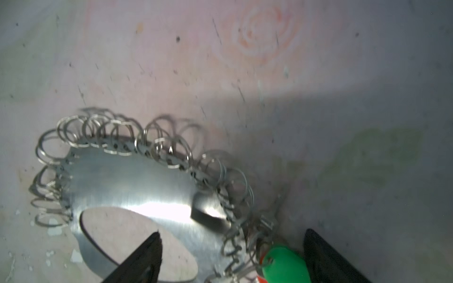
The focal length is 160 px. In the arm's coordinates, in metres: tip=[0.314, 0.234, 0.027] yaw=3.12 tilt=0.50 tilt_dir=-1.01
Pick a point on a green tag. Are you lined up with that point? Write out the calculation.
Green tag: at (282, 264)
Spot straight below the gripper: (234, 227)
Gap right in the picture ≈ 0.030 m
Gap up in the picture ≈ -0.014 m
Picture right, in the arm's axes = (cos(yaw), sin(yaw)) = (cos(3.12), sin(3.12)) = (-1.000, 0.022)
Picture up, in the arm's axes = (-sin(yaw), cos(yaw)) = (-0.022, -1.000)
Move = gap right · picture right + gap up · picture up = 0.030 · (-1.000, 0.022) + (-0.014) · (-0.022, -1.000) = (-0.030, 0.015) m
Target = tip + move = (0.314, 0.234) + (-0.030, 0.015) = (0.284, 0.249) m
Length of the move = √((-0.030)² + 0.015²) = 0.034 m
Lined up (within 0.02 m)? 0.034 ≥ 0.02, so no
